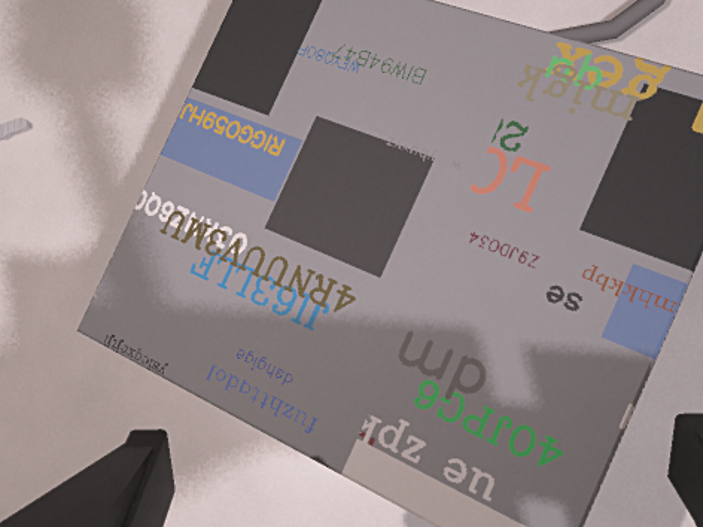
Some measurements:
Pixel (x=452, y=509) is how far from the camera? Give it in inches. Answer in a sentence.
The z-distance from the camera to pixel (x=452, y=509) is 7.2in.
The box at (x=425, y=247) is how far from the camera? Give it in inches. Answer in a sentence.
The z-distance from the camera to the box at (x=425, y=247) is 7.8in.
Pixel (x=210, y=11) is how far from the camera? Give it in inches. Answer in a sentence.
The z-distance from the camera to pixel (x=210, y=11) is 11.7in.
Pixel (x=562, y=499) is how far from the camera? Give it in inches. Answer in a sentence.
The z-distance from the camera to pixel (x=562, y=499) is 7.0in.
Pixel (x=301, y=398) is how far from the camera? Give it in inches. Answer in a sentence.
The z-distance from the camera to pixel (x=301, y=398) is 7.9in.
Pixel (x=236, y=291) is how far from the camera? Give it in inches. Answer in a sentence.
The z-distance from the camera to pixel (x=236, y=291) is 8.4in.
